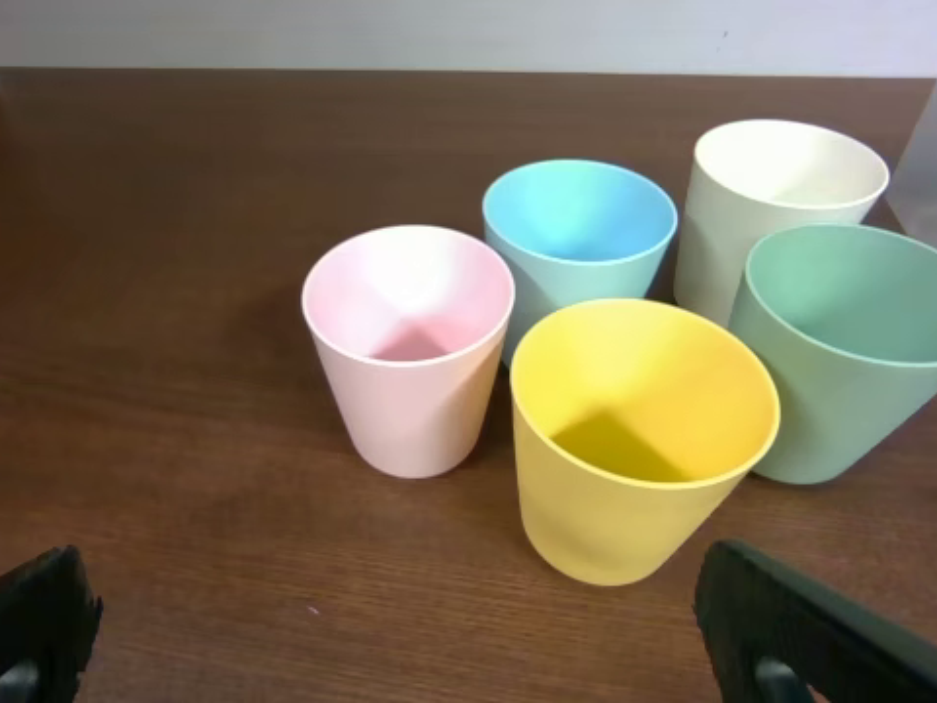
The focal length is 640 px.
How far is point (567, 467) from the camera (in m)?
0.175
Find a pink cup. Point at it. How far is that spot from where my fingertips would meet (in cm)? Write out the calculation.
Where the fingertips would meet: at (397, 577), depth ≈ 9.5 cm
Pink cup: at (407, 299), depth ≈ 26.9 cm
Forward = object depth - fingertip depth = 26.9 - 9.5 = 17.4 cm
Right of the fingertips ≈ 0.2 cm
Down from the fingertips ≈ -5.6 cm
Total distance = √(forward² + right² + down²) = √(17.4² + 0.2² + (-5.6)²) = 18.3 cm
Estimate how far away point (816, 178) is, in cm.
29.6
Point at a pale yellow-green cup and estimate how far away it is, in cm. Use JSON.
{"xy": [645, 393], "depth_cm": 23.2}
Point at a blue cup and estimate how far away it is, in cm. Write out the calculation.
Pixel: (580, 215)
Opposite edges: (507, 264), (668, 243)
Span in pixels = √((668 - 507)² + (264 - 243)²) = 162 px
Actual span ≈ 6.7 cm
Distance from the camera = focal length · actual span / span in pixels = 640 · 6.7 / 162 = 26.5 cm
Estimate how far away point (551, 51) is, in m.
0.553
